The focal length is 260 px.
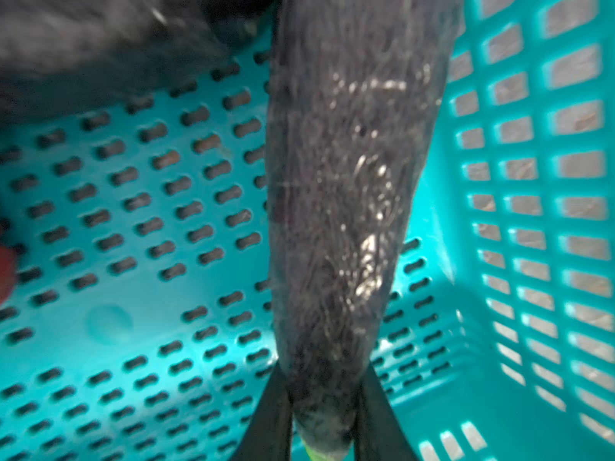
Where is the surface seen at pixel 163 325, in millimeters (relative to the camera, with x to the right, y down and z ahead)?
(-57, 35, 106)

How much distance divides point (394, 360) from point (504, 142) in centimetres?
9.5

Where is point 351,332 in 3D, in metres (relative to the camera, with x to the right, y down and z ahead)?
(0.010, 0.022, 0.060)

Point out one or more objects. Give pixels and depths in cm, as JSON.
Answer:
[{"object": "basket", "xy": [542, 200], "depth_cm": 7.0}]

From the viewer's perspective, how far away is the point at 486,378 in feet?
0.393

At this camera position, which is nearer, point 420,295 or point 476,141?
point 476,141

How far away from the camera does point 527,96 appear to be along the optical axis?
6.4 cm

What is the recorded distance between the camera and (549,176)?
6.6 centimetres

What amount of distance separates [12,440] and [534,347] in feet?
0.690

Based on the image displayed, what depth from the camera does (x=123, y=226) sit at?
96 millimetres

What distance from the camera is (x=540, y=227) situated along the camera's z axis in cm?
7.4

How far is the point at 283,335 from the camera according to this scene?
0.065 m

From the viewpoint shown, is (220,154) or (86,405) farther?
(86,405)

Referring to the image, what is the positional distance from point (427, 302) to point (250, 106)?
4.22 inches

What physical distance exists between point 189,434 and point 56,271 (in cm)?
8.4

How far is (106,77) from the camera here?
6.3 cm

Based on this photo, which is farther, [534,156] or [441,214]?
[441,214]

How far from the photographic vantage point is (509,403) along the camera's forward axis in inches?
4.35
